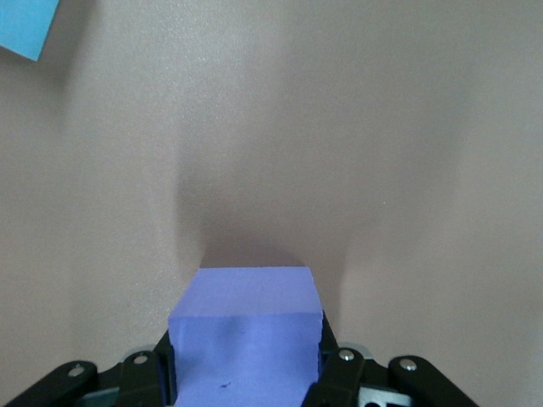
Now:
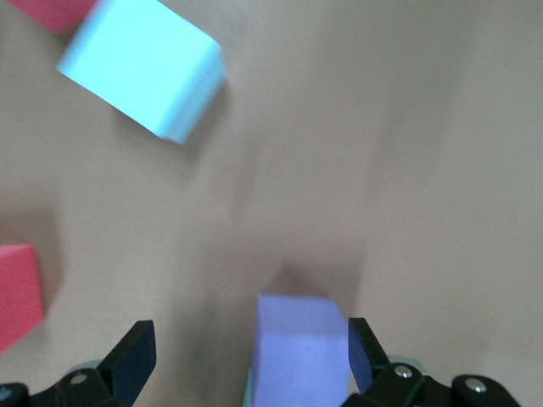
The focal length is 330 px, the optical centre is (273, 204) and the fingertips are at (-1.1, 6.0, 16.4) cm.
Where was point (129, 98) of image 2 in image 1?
out of view
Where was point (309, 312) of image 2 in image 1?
[264, 284]
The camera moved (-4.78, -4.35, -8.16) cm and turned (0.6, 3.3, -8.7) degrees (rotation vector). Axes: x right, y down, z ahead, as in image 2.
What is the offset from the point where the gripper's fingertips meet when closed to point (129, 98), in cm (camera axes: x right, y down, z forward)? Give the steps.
Same point in image 1: out of view, so can't triangulate
Depth by eye ≈ 17.3 cm
Right of the camera = (x - centre x) * depth / focal length = (129 - 273) * 17.3 / 330 = -7.5 cm
Down from the camera = (y - centre y) * depth / focal length = (98 - 204) * 17.3 / 330 = -5.6 cm
From the fingertips = (right, down, depth) - fingertips = (-7.5, -5.6, 17.3) - (-1.1, 6.0, 16.4) = (-6.4, -11.6, 0.9) cm
Between the fingers? no
